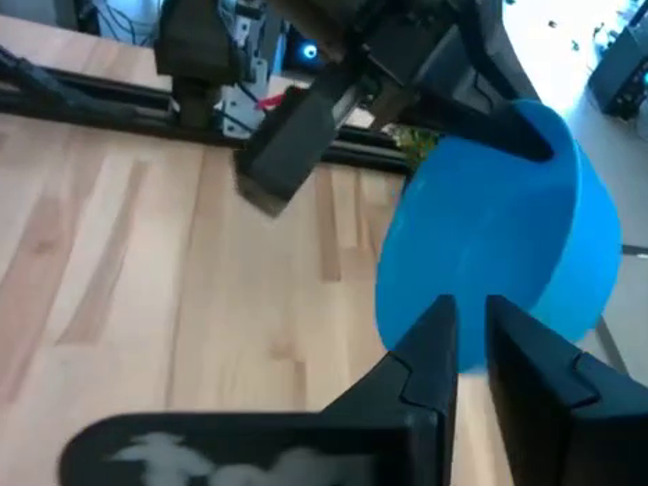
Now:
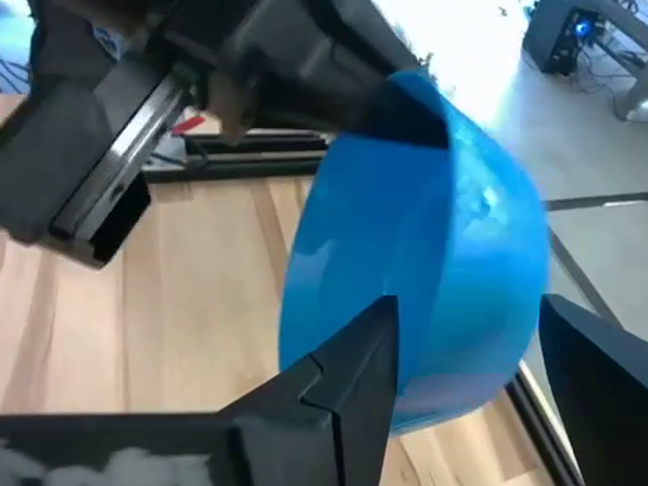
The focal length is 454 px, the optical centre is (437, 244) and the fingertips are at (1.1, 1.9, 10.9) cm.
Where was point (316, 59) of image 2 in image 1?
[464, 83]
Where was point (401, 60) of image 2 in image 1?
[525, 90]
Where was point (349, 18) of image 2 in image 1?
[492, 53]
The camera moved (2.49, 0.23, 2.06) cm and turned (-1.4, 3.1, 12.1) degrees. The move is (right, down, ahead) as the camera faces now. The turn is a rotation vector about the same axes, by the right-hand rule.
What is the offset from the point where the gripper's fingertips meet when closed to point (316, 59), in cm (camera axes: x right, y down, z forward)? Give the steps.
In image 1: (464, 83)
Lens distortion: small
Without the rotation = (464, 83) rotated by (1.4, -3.1, -12.1) degrees = (404, 71)
Parallax in x = 404 - 316 = 88 px
Pixels from centre = 404 - 437 = -33 px
Depth = (focal length × move right - pixels from centre × move ahead) / parallax = (454 × 2.49 - (-33) × 2.06) / 88 = (1130.46 - (-67.98)) / 88 = 1198.44 / 88 = 13.6 cm
Right of the camera = (x - centre x) × depth / focal length = (316 - 437) × 13.6 / 454 = -3.6 cm
Down from the camera = (y - centre y) × depth / focal length = (59 - 244) × 13.6 / 454 = -5.5 cm
Offset = (right, down, depth) - fingertips = (-3.6, -5.5, 13.6) - (1.1, 1.9, 10.9) = (-4.7, -7.4, 2.7) cm
Between the fingers? no
